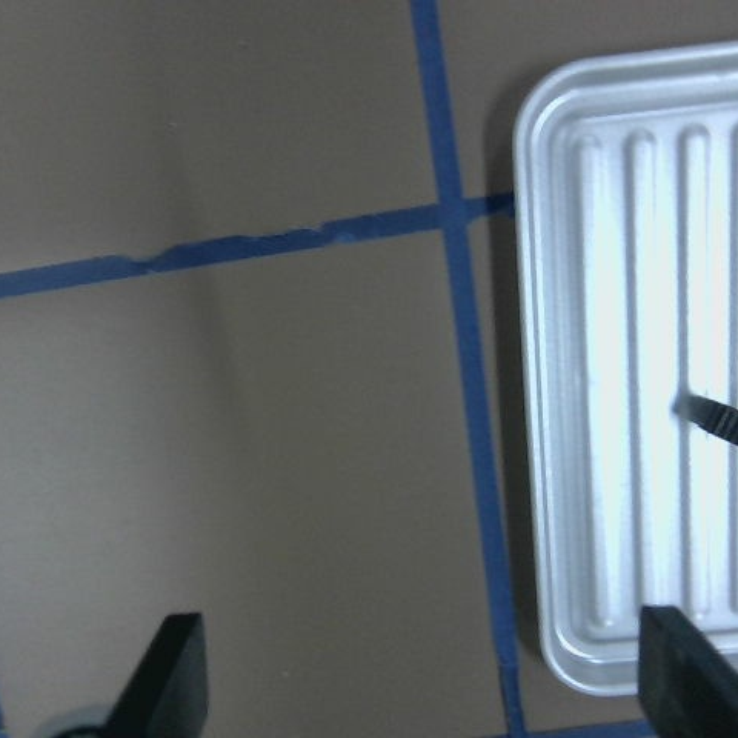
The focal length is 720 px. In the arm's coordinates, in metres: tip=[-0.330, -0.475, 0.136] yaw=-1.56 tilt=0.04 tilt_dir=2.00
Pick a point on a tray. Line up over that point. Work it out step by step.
Tray: pixel (684, 176)
Spot straight below the gripper: (407, 459)
Offset right in the picture ~ 0.110 m
Offset up in the picture ~ 0.114 m
Picture right, in the arm's axes = (cos(yaw), sin(yaw)) = (cos(-1.56), sin(-1.56)) = (0.011, -1.000)
Picture up, in the arm's axes = (-sin(yaw), cos(yaw)) = (1.000, 0.011)
Move = offset right * picture right + offset up * picture up = 0.110 * (0.011, -1.000) + 0.114 * (1.000, 0.011) = (0.115, -0.109) m
New position = tip + move = (-0.330, -0.475) + (0.115, -0.109) = (-0.215, -0.584) m
Distance to move = sqrt(0.115**2 + (-0.109)**2) = 0.158 m
Lined up already (within 0.02 m)? 0.158 >= 0.02, so no
